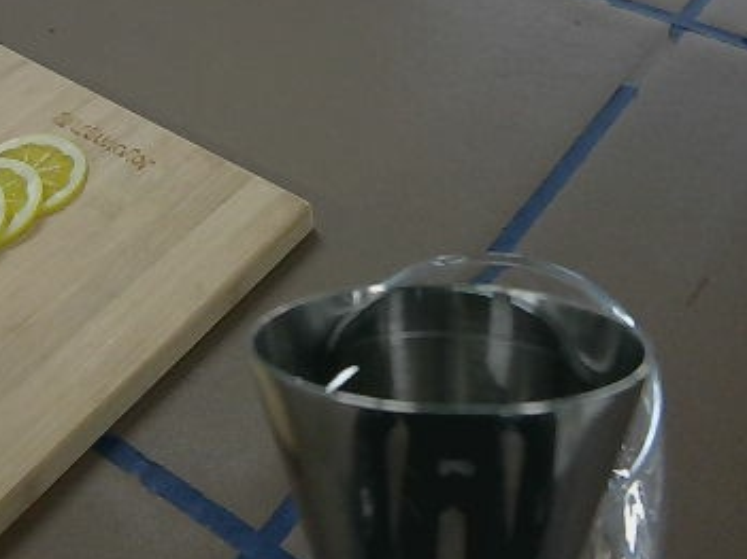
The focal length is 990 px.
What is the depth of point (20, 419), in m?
0.39
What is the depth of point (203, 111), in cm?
55.2
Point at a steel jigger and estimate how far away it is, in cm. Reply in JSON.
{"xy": [443, 477], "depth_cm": 18.8}
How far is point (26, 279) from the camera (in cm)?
44.7
